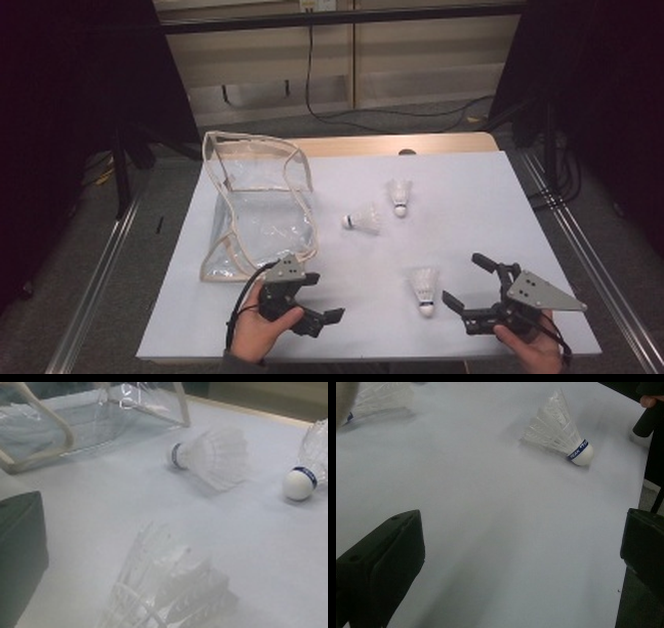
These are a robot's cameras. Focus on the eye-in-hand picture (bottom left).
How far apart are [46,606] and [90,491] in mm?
134

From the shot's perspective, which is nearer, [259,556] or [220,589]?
[220,589]

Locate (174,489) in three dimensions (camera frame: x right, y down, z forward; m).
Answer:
(0.010, -0.014, 0.316)

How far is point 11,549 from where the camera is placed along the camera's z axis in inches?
2.81

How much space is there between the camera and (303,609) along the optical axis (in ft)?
0.630

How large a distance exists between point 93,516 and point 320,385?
4.605 ft

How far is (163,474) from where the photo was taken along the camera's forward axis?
13.56 inches

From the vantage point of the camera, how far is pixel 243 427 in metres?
0.469

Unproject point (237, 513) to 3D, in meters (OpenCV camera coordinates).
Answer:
(0.060, 0.007, 0.279)

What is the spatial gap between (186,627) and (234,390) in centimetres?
169.1

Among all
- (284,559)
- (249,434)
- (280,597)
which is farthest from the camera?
(249,434)

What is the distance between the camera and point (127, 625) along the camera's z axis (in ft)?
0.486

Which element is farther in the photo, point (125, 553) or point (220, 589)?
point (125, 553)

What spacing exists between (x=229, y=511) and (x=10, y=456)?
24.3 centimetres

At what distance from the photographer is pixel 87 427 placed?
0.429 meters

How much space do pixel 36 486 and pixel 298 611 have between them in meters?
0.245

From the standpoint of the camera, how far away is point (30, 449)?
391mm

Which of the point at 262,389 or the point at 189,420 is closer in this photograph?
the point at 189,420

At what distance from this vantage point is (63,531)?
0.262m

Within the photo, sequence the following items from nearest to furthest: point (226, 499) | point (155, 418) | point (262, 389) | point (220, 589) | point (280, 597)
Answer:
point (220, 589), point (280, 597), point (226, 499), point (155, 418), point (262, 389)

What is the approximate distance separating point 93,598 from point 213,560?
80mm

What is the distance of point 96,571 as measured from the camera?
0.727 feet

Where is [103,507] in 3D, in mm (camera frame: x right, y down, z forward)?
(-50, 2, 290)
